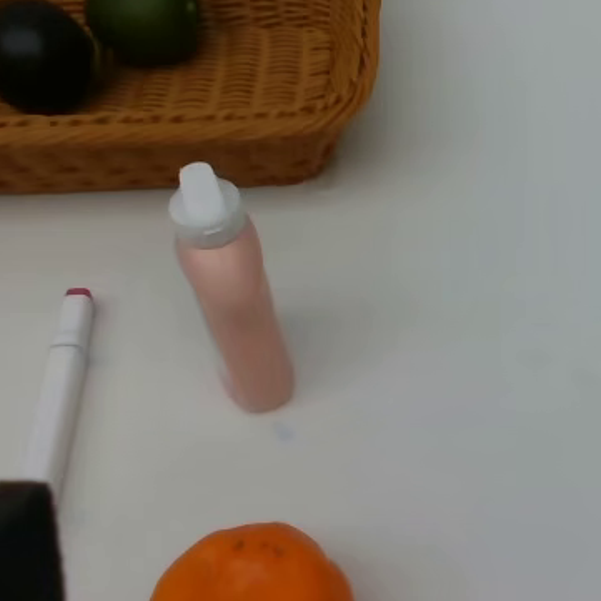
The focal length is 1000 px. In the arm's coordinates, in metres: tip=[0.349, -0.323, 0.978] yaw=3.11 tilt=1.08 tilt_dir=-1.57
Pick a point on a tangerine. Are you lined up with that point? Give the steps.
Tangerine: pixel (252, 598)
Where the gripper would land if lowered vertically: below the picture
Offset right in the picture ≈ -0.070 m
Offset up in the picture ≈ 0.078 m
Picture right, in the arm's axes = (cos(yaw), sin(yaw)) = (cos(3.11), sin(3.11)) = (-1.000, 0.032)
Picture up, in the arm's axes = (-sin(yaw), cos(yaw)) = (-0.032, -1.000)
Move = offset right × picture right + offset up × picture up = -0.070 × (-1.000, 0.032) + 0.078 × (-0.032, -1.000) = (0.068, -0.080) m
New position = tip + move = (0.349, -0.323) + (0.068, -0.080) = (0.417, -0.403) m
Length of the move = √(0.068² + (-0.080)²) = 0.105 m
Lined up (within 0.02 m)? 0.105 ≥ 0.02, so no
